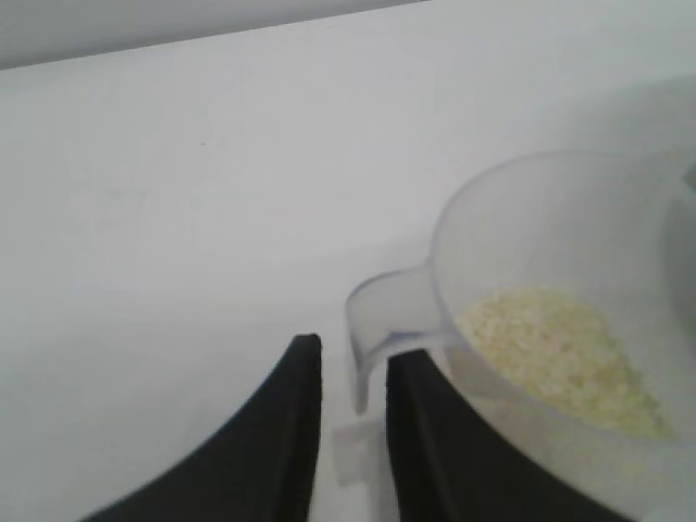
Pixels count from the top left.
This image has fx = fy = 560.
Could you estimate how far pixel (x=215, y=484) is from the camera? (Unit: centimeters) ~6.8 cm
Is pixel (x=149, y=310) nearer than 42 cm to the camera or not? yes
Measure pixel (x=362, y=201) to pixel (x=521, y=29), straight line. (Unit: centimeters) ~18.1 cm
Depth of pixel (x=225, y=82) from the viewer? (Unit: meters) ~0.308 m
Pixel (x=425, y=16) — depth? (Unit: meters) ~0.358 m
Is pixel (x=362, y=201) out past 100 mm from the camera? yes
